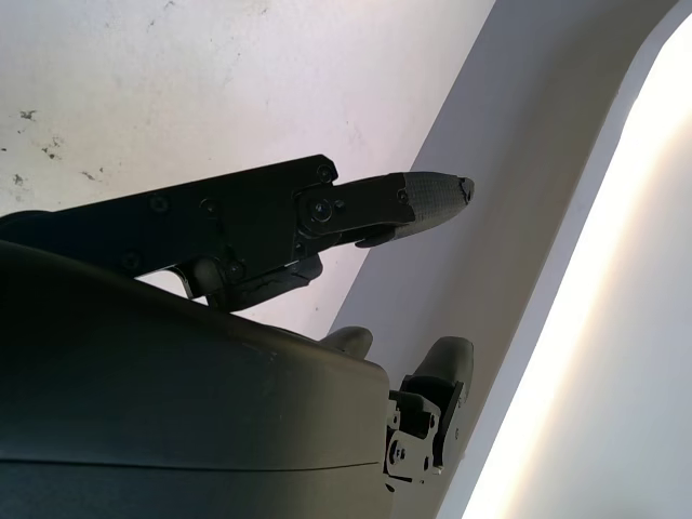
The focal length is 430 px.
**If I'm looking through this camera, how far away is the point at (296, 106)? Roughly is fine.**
Looks like 37 cm.

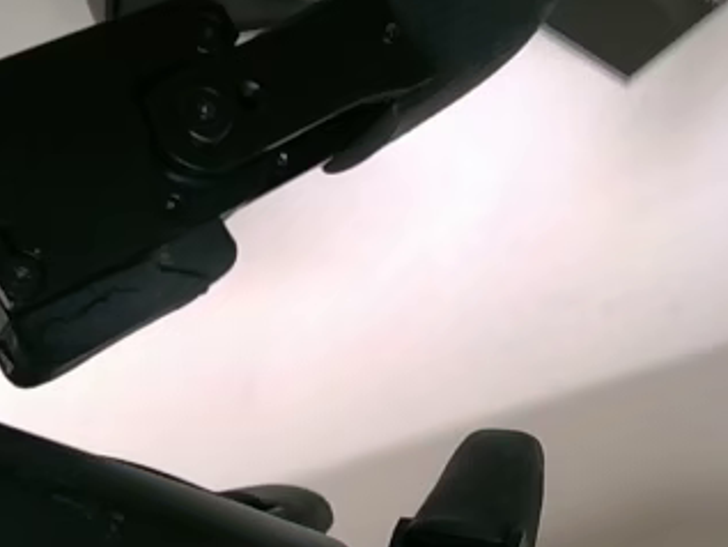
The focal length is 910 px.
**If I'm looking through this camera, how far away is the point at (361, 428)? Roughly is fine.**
Looks like 70 cm.

